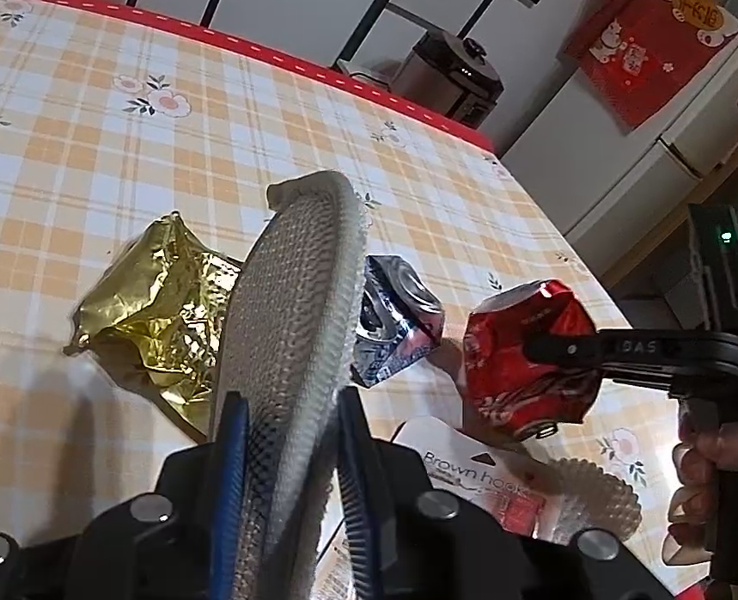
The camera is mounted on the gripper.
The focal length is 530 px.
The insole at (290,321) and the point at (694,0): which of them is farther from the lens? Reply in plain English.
The point at (694,0) lies farther out.
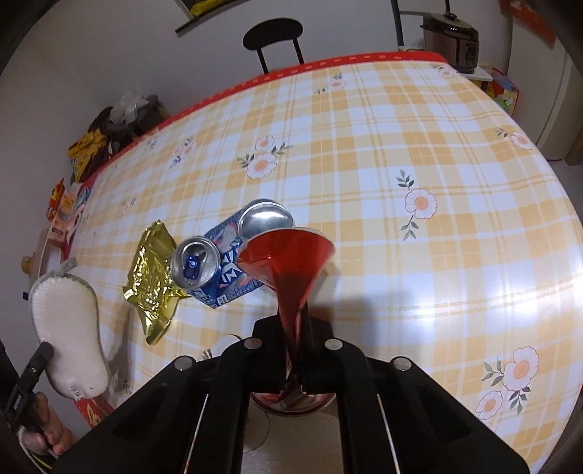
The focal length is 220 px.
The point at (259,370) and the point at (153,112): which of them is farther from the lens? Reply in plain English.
The point at (153,112) lies farther out.
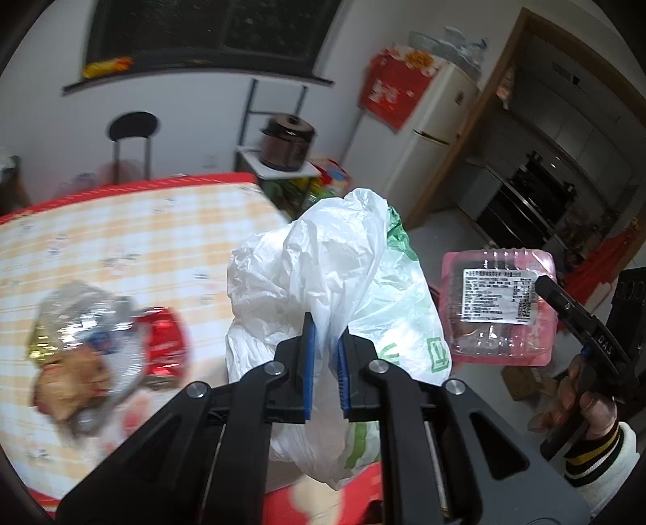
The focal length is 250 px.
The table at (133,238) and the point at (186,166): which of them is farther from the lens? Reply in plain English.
The point at (186,166) lies farther out.
